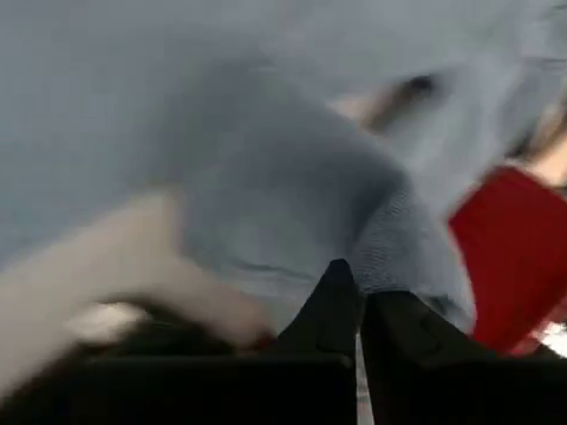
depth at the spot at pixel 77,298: 27.7 centimeters
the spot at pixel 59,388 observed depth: 29.1 centimeters
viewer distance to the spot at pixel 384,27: 28.3 centimeters
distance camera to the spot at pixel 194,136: 23.6 centimeters
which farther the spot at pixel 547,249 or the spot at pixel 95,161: the spot at pixel 547,249
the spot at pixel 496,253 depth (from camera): 49.5 centimeters
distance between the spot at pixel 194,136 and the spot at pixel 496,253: 44.2 centimeters
